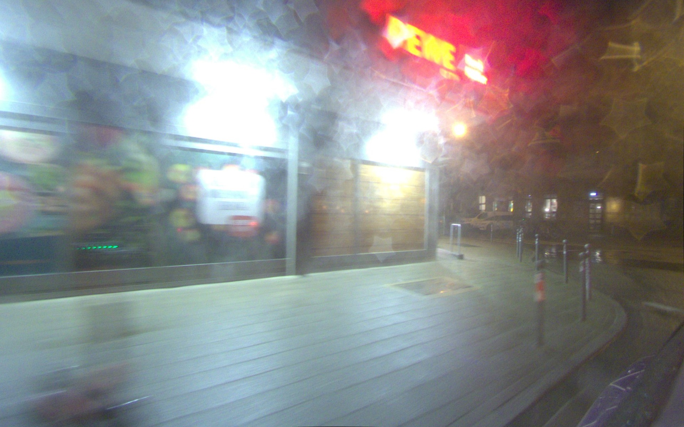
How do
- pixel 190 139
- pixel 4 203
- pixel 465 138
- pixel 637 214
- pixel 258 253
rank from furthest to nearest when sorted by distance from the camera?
pixel 465 138 > pixel 637 214 > pixel 258 253 > pixel 190 139 > pixel 4 203

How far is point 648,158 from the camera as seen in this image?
31.8 metres

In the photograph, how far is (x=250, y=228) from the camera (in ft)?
22.0

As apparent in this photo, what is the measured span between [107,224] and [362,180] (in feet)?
16.7

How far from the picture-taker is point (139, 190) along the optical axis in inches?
222

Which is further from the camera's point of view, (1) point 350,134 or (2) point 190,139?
(1) point 350,134

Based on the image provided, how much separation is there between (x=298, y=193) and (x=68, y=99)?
3897mm

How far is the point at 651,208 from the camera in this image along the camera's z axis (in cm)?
3252

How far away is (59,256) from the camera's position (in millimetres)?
5047

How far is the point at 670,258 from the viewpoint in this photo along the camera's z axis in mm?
12349

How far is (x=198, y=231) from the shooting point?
6.15m

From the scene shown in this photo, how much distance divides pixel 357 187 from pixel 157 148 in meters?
4.16

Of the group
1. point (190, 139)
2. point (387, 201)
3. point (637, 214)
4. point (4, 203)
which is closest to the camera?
point (4, 203)

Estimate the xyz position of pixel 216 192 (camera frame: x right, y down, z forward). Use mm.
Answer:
(-2148, -293, 6276)

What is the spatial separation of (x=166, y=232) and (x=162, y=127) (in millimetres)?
1662

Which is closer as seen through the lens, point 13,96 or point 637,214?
point 13,96

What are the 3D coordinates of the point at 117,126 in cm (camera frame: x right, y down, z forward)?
(-339, -123, 544)

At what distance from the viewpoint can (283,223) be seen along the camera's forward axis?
7071 mm

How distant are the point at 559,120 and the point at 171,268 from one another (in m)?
36.0

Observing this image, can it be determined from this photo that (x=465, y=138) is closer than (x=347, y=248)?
No

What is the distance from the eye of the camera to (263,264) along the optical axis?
22.2 ft

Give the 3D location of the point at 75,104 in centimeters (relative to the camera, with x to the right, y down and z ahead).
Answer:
(-379, -146, 512)

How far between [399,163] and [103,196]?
6.31 meters
